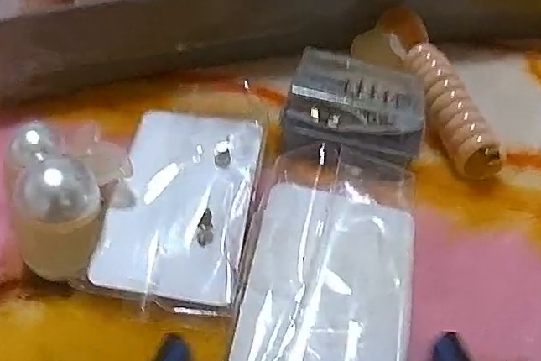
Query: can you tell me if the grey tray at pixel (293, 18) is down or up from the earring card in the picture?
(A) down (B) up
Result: (B) up
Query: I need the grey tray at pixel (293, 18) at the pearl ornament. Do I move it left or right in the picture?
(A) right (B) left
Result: (B) left
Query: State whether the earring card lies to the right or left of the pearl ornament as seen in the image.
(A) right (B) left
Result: (A) right
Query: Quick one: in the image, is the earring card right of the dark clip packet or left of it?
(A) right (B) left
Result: (B) left
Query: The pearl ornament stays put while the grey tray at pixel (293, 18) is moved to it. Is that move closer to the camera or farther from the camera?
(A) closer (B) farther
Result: (A) closer
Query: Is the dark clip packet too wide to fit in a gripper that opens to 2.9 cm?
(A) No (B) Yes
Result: (B) Yes
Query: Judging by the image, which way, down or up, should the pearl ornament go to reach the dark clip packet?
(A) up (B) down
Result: (A) up
